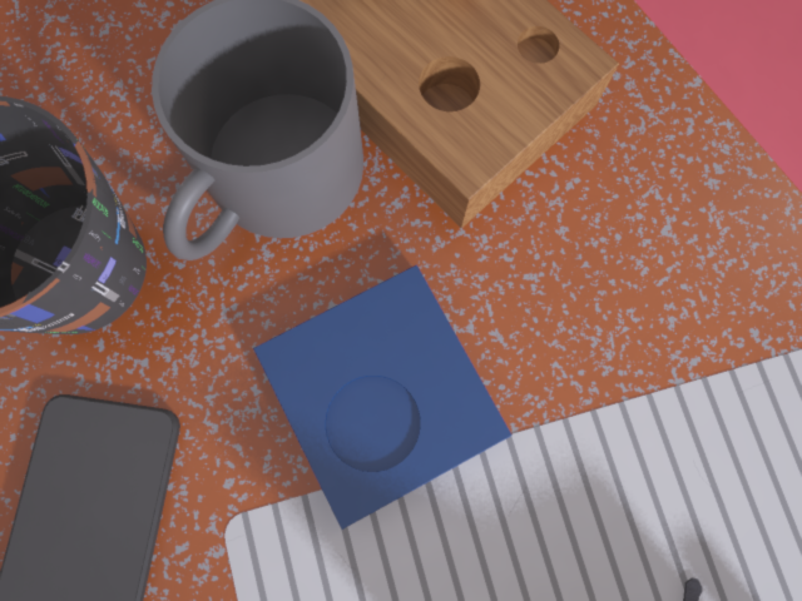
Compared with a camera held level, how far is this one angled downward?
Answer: 77 degrees
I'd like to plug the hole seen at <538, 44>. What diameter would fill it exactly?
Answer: 2.2 centimetres
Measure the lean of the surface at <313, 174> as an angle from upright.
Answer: 0 degrees
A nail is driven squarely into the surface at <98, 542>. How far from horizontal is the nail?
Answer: 90 degrees
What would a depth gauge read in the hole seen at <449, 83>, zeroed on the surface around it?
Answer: 2.7 centimetres
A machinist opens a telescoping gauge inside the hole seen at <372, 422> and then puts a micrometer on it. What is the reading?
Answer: 4.8 centimetres
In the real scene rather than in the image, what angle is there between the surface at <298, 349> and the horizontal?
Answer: 0 degrees
